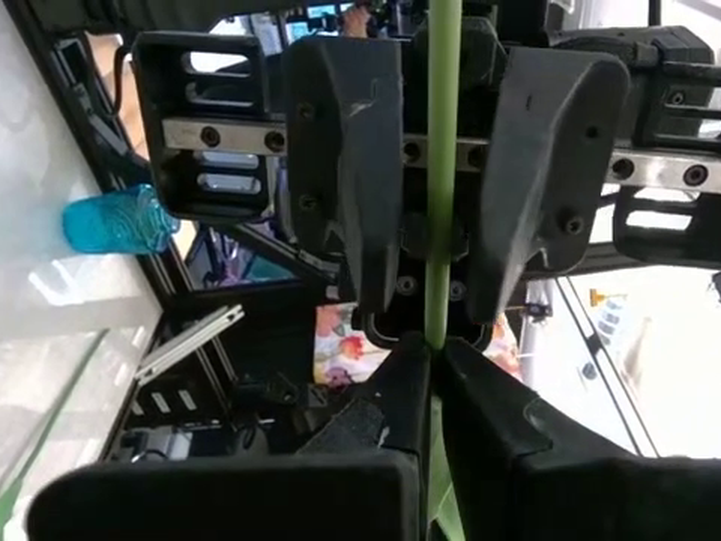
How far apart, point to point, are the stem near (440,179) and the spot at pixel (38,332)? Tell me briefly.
Close to 18 in.
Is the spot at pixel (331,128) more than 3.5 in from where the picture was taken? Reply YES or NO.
YES
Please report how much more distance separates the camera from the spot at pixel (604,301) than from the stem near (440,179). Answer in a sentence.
The spot at pixel (604,301) sits 123 in further back.
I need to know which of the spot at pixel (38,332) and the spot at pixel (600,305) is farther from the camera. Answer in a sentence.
The spot at pixel (600,305) is farther.
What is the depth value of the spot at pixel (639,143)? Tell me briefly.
Close to 6 in.
